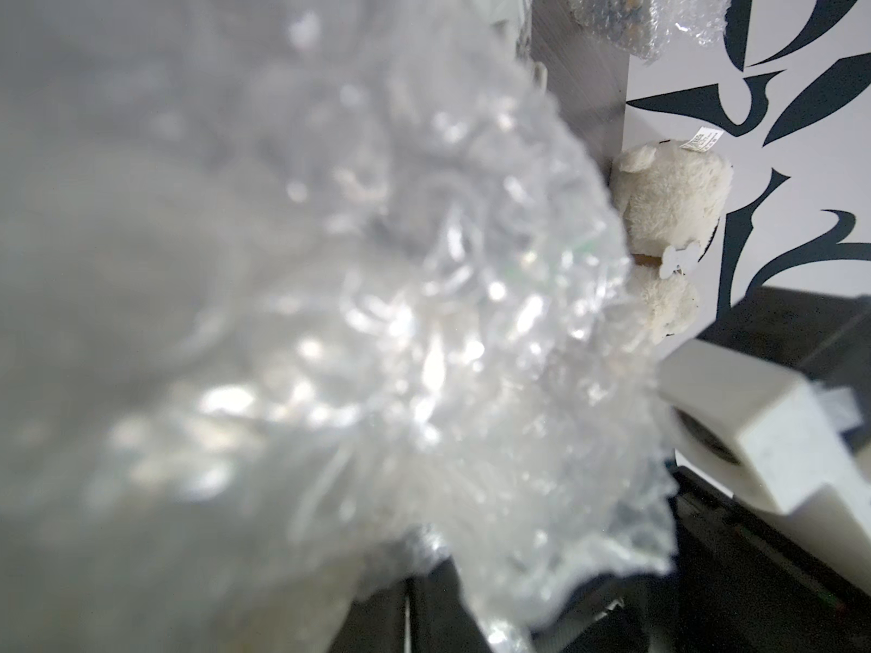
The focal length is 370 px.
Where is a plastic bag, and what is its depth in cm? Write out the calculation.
Position in the image: (639, 25)
Opposite edges: (590, 30), (723, 30)
Apparent size = 723 - 590 = 133 px
True size ≈ 9.9 cm
Distance from the camera = focal length · true size / apparent size = 370 · 9.9 / 133 = 27.5 cm
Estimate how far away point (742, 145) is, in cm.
49.3
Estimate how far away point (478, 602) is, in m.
0.10
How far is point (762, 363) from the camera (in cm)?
7.7
